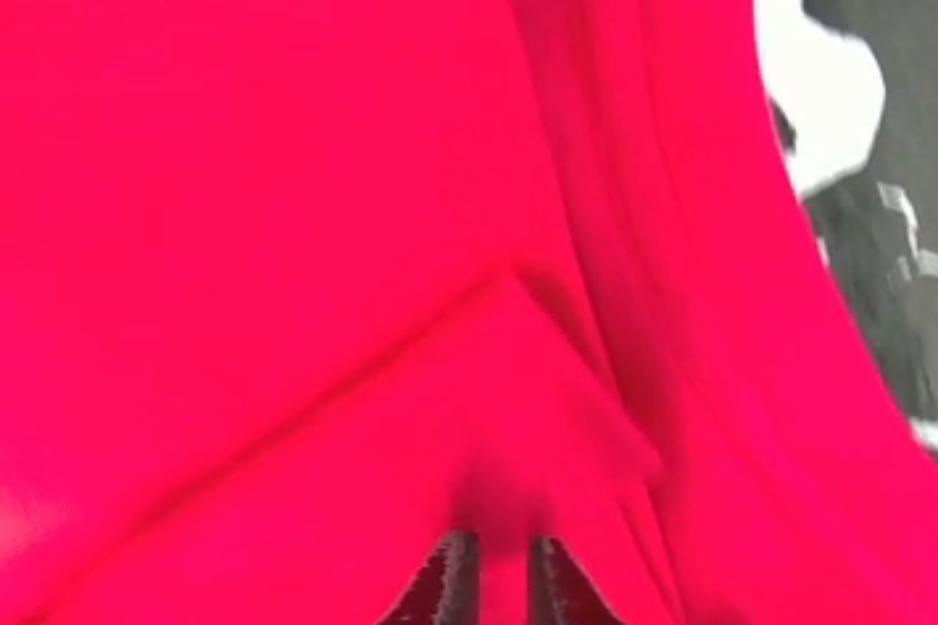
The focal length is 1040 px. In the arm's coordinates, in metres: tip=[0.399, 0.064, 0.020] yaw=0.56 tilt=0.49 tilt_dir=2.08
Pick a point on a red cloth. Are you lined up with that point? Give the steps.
Red cloth: at (204, 199)
Spot straight below the gripper: (498, 553)
Offset right in the image ~ -0.037 m
Offset up in the image ~ 0.052 m
Image right, in the arm's axes = (cos(yaw), sin(yaw)) = (cos(0.56), sin(0.56)) = (0.847, 0.531)
Image up, in the arm's axes = (-sin(yaw), cos(yaw)) = (-0.531, 0.847)
Move = offset right * image right + offset up * image up = -0.037 * (0.847, 0.531) + 0.052 * (-0.531, 0.847) = (-0.059, 0.024) m
Target = tip + move = (0.399, 0.064) + (-0.059, 0.024) = (0.340, 0.088) m
Distance to move = sqrt((-0.059)**2 + 0.024**2) = 0.064 m
Lined up (within 0.02 m)? 0.064 >= 0.02, so no
